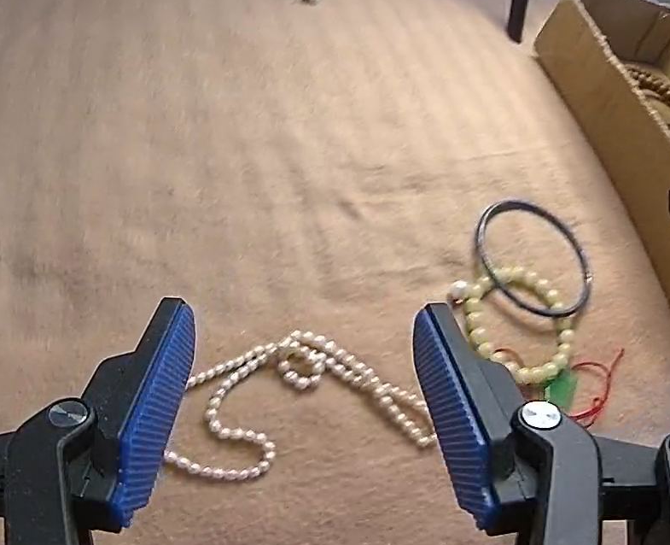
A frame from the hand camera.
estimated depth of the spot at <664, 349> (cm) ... 25.0
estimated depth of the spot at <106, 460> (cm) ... 7.4
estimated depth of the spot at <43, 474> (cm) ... 6.4
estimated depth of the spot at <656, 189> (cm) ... 25.8
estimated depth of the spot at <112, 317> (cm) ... 19.2
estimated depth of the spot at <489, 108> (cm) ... 30.2
